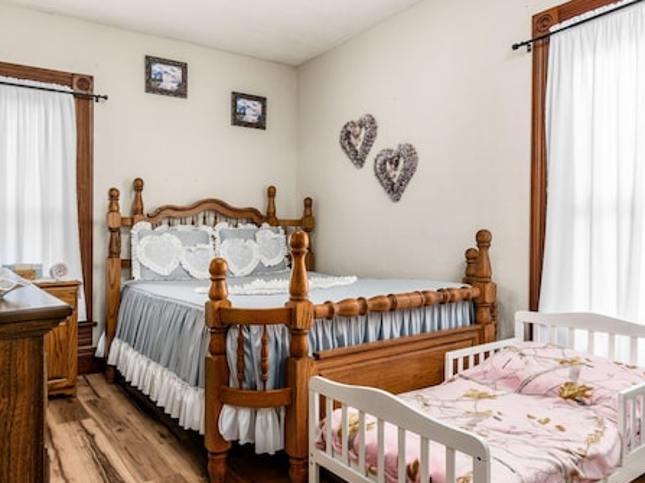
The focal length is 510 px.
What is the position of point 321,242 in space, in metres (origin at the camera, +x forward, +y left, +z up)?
(4.67, 0.01, -0.02)

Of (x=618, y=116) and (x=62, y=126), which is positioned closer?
(x=618, y=116)

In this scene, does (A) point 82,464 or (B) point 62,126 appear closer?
(A) point 82,464

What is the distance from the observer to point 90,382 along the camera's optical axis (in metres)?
3.67

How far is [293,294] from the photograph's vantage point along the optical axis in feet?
6.83

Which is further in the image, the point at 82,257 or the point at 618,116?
the point at 82,257

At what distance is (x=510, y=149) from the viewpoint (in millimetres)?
2981

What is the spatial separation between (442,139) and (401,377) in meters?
1.68

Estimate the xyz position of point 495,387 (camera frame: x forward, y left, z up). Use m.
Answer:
(2.33, -0.80, -0.68)

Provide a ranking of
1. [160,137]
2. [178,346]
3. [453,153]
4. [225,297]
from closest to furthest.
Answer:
[225,297] < [178,346] < [453,153] < [160,137]

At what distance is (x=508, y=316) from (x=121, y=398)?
251cm

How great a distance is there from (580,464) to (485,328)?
1.26 metres

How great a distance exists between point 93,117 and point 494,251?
10.0ft

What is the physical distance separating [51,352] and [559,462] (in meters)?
2.98

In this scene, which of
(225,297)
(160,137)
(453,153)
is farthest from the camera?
(160,137)

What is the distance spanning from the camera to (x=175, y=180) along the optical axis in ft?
13.9

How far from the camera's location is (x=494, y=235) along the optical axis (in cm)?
306

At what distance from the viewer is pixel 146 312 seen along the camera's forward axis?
3158mm

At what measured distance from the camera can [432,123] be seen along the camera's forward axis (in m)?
3.46

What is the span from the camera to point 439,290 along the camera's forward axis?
8.78 ft

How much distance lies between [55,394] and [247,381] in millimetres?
1849

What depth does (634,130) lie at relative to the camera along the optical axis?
2.39 metres

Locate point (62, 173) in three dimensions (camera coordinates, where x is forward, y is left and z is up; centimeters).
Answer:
(372, 188, 49)
